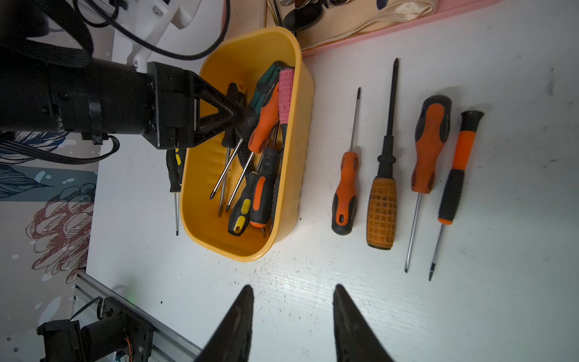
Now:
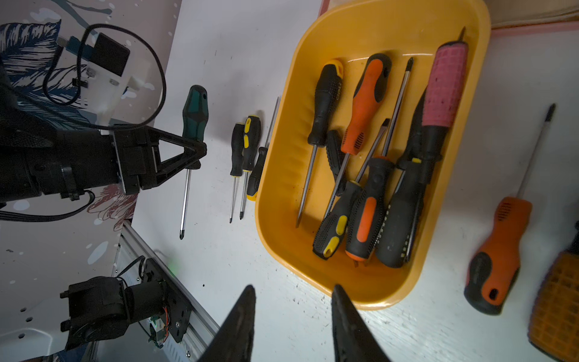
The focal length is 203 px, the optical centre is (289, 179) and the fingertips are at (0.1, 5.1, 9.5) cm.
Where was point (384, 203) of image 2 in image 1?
[273, 179]
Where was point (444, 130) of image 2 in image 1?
[286, 125]
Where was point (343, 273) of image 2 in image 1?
[251, 239]
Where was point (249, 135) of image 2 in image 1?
[180, 153]
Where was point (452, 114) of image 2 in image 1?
[290, 112]
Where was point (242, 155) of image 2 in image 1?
[177, 172]
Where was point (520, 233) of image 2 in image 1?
[352, 174]
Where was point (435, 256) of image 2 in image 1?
[317, 207]
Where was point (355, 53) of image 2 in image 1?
[252, 73]
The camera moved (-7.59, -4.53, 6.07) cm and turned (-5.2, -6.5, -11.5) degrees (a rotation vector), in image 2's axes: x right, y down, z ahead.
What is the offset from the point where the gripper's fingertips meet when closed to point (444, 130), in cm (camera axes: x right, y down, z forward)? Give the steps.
In image 1: (286, 125)
Lens distortion: small
Corrected for the turn = (286, 125) rotated by (5.2, 6.5, 11.5) degrees = (322, 107)
Shift in x = 322 - 444 = -122 px
Pixels from centre = 322 - 289 = 33 px
Depth = (focal length * move right - pixels from centre * move ahead) / shift = (203 * (-7.59) - 33 * 6.07) / (-122) = (-1540.77 - 200.31) / (-122) = -1741.08 / (-122) = 14.3 cm
Right of the camera ≈ 10.9 cm
Down from the camera ≈ -3.2 cm
Offset = (right, down, depth) - fingertips = (10.9, -3.2, 14.3) - (0.1, 5.1, 9.5) = (10.8, -8.3, 4.8) cm
Between the fingers? no
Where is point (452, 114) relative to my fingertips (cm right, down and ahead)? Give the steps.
In image 1: (290, 112)
Lens distortion: small
Corrected for the turn = (290, 112) rotated by (5.2, 6.5, 11.5) degrees = (329, 94)
Shift in x = 329 - 452 = -123 px
Pixels from centre = 329 - 289 = 40 px
Depth = (focal length * move right - pixels from centre * move ahead) / shift = (203 * (-7.59) - 40 * 6.07) / (-123) = (-1540.77 - 242.8) / (-123) = -1783.57 / (-123) = 14.5 cm
Right of the camera ≈ 11.6 cm
Down from the camera ≈ -4.3 cm
Offset = (right, down, depth) - fingertips = (11.6, -4.3, 14.5) - (0.1, 5.1, 9.5) = (11.5, -9.4, 5.0) cm
Between the fingers? no
